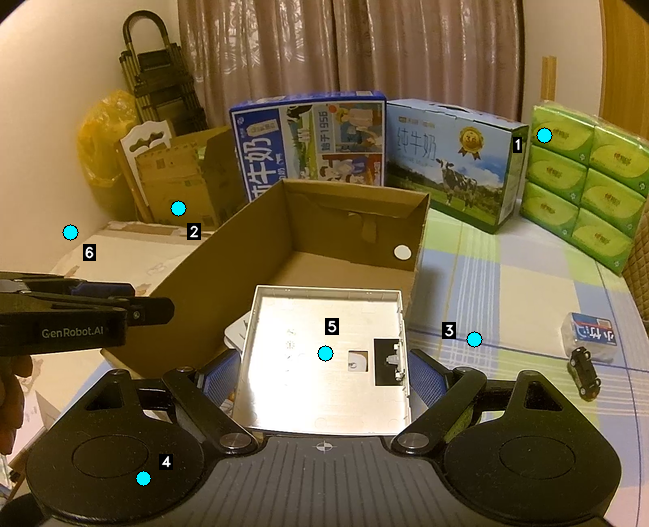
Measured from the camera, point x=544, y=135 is 0.408 metres away.
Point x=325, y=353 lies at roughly 0.146 metres from the camera.
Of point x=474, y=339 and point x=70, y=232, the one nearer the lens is point x=474, y=339.
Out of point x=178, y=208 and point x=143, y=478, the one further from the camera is point x=178, y=208.
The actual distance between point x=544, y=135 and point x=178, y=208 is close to 1.303 metres.
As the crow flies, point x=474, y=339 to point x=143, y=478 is 0.368 metres.
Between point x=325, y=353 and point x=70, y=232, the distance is 1.679 metres.
